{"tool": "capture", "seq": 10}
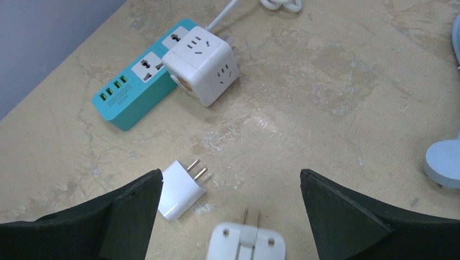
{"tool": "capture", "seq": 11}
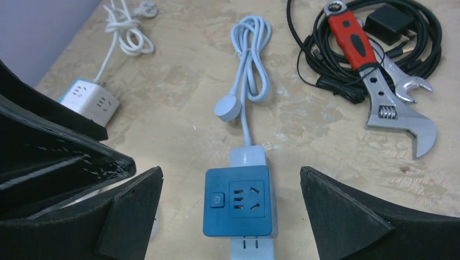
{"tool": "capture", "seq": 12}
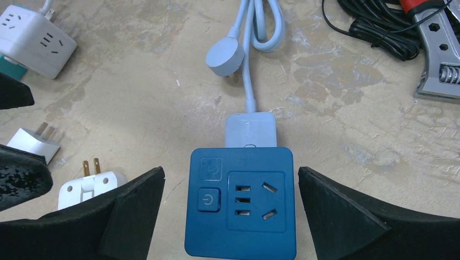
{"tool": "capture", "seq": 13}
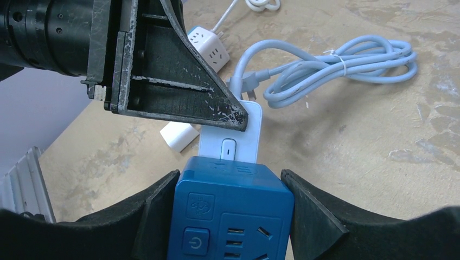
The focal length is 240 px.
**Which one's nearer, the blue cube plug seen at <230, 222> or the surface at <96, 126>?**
The blue cube plug seen at <230, 222> is in front.

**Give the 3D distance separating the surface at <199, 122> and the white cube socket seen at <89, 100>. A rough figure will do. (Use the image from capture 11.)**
About 18 cm, straight-line.

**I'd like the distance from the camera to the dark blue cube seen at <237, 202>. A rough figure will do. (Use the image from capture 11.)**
Maybe 20 cm.

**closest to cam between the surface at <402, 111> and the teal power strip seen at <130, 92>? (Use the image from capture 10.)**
The surface at <402, 111> is closest.

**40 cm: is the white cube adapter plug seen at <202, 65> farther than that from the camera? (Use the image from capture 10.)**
no

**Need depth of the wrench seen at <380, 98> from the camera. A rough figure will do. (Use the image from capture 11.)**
About 28 cm.

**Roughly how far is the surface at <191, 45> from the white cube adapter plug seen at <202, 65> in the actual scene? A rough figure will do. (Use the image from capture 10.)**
approx 3 cm

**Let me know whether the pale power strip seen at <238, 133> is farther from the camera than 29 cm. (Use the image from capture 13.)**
no

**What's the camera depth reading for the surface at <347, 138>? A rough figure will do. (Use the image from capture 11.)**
The depth is 29 cm.

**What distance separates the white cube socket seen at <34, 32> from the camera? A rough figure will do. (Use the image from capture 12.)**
The white cube socket seen at <34, 32> sits about 26 cm away.

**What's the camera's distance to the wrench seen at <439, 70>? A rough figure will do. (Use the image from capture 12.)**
About 20 cm.

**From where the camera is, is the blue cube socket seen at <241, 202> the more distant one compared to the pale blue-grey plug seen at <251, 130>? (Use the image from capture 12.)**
no

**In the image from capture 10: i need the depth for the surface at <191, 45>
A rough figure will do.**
The surface at <191, 45> sits about 24 cm away.

